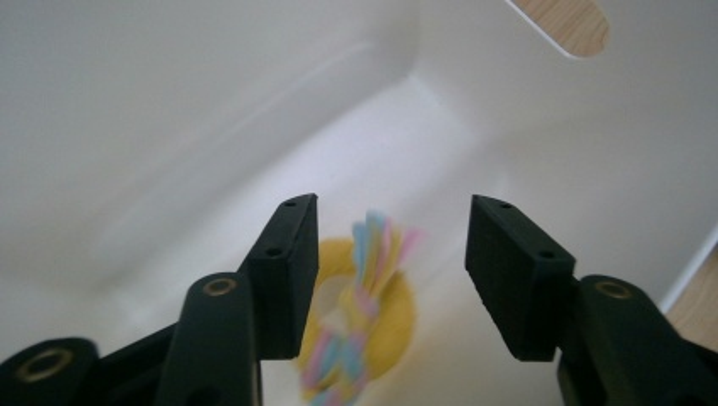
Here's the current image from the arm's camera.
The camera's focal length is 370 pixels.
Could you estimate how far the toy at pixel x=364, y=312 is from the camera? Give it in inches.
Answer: Roughly 8.2 in from the viewpoint.
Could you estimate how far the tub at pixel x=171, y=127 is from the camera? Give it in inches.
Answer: Roughly 7.6 in from the viewpoint.
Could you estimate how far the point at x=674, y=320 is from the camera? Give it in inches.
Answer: Roughly 9.4 in from the viewpoint.
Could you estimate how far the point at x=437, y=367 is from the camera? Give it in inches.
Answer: Roughly 8.3 in from the viewpoint.
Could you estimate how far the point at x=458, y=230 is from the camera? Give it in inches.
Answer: Roughly 9.1 in from the viewpoint.
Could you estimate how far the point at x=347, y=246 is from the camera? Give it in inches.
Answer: Roughly 8.5 in from the viewpoint.
